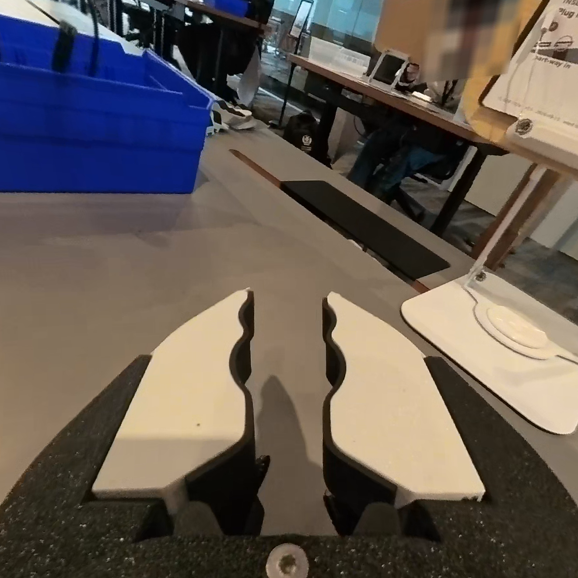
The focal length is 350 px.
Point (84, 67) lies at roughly 0.461m from the camera.
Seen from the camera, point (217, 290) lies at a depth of 0.294m.
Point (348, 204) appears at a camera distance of 0.543m.
